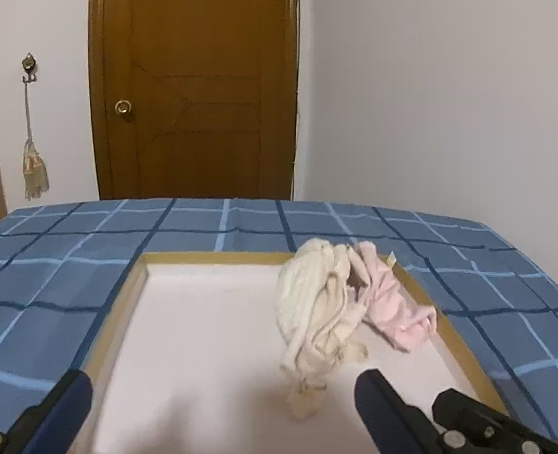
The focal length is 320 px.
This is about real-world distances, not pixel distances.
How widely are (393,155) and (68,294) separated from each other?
3.327ft

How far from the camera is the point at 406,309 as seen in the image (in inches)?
10.65

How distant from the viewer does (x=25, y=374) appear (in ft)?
0.584

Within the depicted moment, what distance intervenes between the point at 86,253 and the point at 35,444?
0.389 meters

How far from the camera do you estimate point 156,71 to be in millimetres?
1134

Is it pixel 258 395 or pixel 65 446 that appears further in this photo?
pixel 258 395

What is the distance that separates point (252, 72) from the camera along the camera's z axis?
1.311m

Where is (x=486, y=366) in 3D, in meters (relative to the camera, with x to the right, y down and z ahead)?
(0.210, 0.120, 0.243)

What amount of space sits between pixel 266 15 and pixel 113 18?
2.123ft

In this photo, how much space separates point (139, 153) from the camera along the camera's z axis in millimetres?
1221

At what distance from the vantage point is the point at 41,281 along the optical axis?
0.305 meters

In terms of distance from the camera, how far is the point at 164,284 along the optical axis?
1.061ft

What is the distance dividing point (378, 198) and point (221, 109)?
74.3 centimetres

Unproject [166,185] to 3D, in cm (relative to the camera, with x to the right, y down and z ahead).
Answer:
(-47.7, -18.9, 131.9)

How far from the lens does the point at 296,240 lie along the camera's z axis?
1.511 feet

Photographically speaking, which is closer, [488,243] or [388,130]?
[488,243]

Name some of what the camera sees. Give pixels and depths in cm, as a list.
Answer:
- cream knitted underwear [313, 311]: 24.2 cm
- blue checked tabletop [23, 290]: 28.3 cm
- pink frilled underwear [392, 305]: 27.8 cm
- white wood-rimmed tray [209, 342]: 25.3 cm

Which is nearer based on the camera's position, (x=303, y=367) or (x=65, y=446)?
(x=65, y=446)
